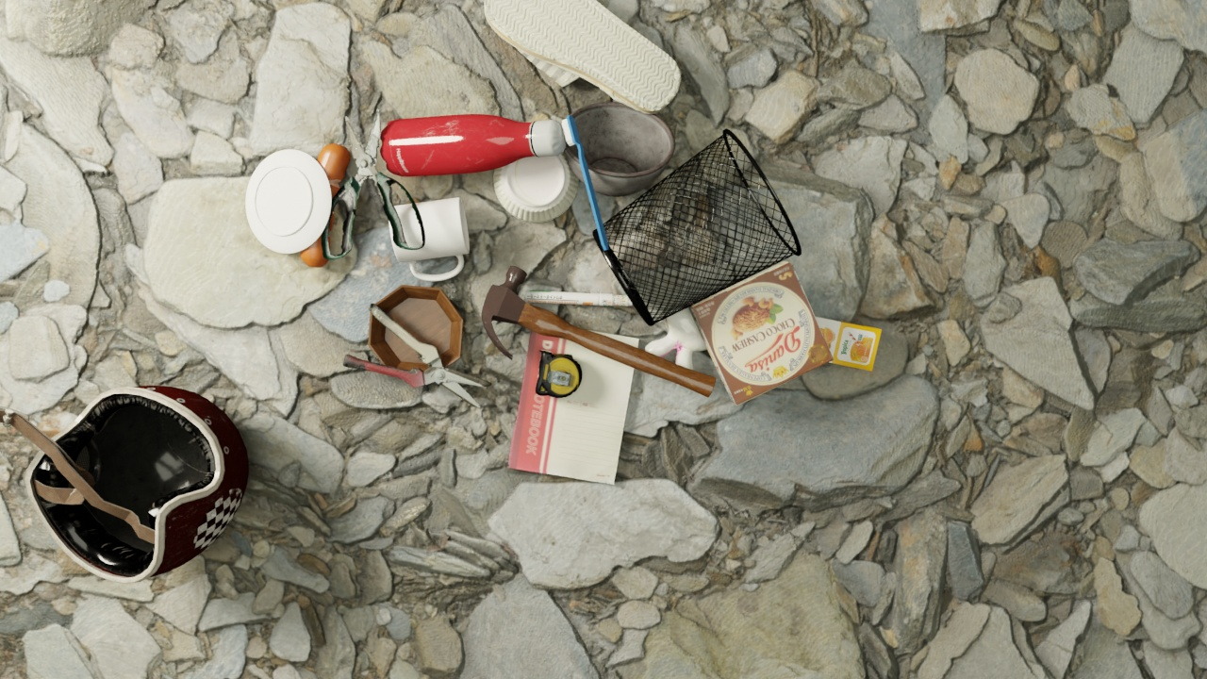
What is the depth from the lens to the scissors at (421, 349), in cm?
115.0
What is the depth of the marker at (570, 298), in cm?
117.8
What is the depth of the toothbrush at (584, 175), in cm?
104.4
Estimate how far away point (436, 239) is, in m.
1.103
